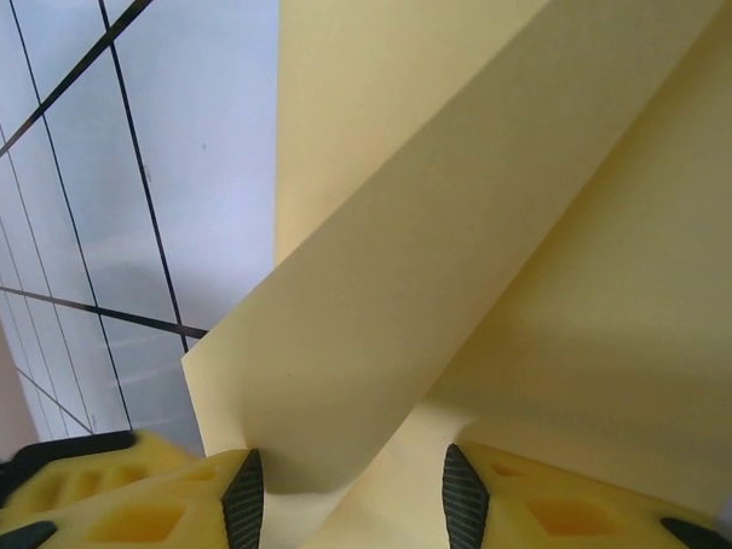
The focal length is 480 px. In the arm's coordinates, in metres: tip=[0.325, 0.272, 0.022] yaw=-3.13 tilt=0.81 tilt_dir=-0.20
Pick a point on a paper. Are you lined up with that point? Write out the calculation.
Paper: at (442, 242)
Spot straight below the gripper: (372, 460)
Gap right in the picture ≈ 0.013 m
Gap up in the picture ≈ 0.046 m
Picture right, in the arm's axes = (cos(yaw), sin(yaw)) = (cos(-3.13), sin(-3.13)) = (-1.000, -0.012)
Picture up, in the arm's axes = (-sin(yaw), cos(yaw)) = (0.012, -1.000)
Move = gap right * picture right + gap up * picture up = 0.013 * (-1.000, -0.012) + 0.046 * (0.012, -1.000) = (-0.012, -0.046) m
Goal = tip + move = (0.325, 0.272) + (-0.012, -0.046) = (0.313, 0.226) m
Distance to move = sqrt((-0.012)^2 + (-0.046)^2) = 0.048 m
Lined up (within 0.02 m)? 0.048 >= 0.02, so no
